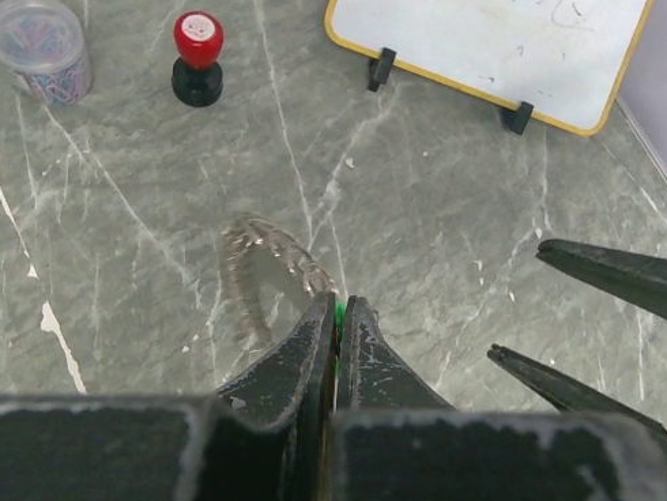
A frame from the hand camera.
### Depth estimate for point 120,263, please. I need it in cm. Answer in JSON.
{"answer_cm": 39.8}

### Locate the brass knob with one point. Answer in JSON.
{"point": null}

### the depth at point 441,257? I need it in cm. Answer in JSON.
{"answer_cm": 46.6}

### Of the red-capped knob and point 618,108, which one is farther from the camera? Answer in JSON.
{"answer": "point 618,108"}

